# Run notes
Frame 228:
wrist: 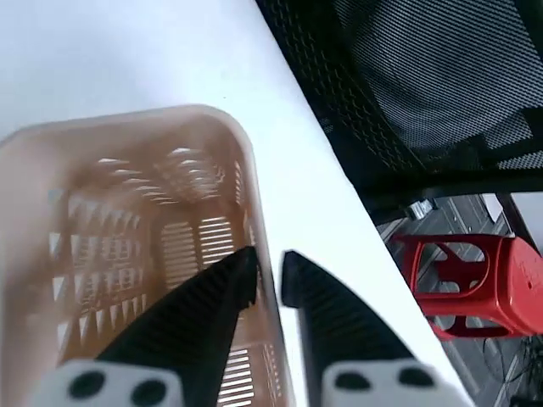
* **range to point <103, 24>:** 11.3 in
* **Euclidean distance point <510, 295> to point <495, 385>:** 33.9 in
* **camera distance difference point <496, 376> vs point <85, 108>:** 53.4 in
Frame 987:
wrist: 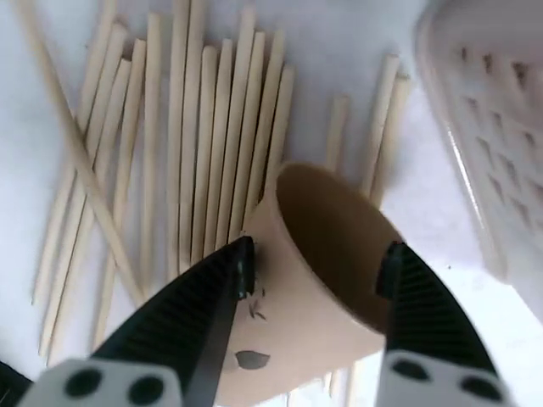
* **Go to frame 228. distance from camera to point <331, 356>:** 3.3 in
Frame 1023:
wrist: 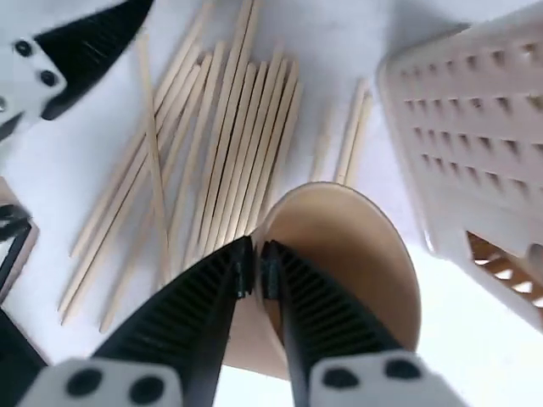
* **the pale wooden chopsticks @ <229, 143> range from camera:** 9.5 in
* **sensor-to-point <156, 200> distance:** 9.7 in
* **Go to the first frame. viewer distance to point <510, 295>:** 39.6 in
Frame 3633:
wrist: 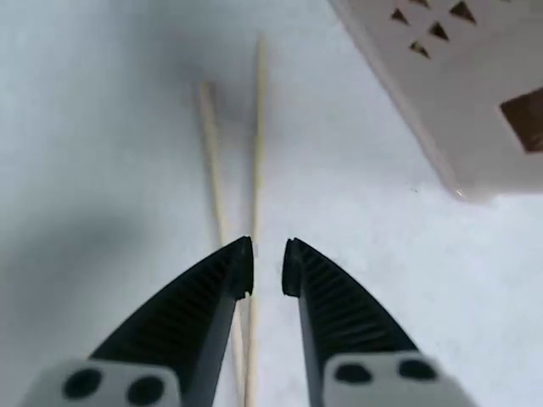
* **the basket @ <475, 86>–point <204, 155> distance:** 4.9 in
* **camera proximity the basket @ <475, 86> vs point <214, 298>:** point <214, 298>
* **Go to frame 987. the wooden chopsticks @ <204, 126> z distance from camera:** 6.5 in
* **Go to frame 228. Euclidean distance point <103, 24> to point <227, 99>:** 4.3 in
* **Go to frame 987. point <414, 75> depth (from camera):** 6.2 in
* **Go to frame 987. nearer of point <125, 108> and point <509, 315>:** point <125, 108>
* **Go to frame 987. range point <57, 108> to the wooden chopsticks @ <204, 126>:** 2.5 in
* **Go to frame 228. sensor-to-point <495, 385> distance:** 63.2 in
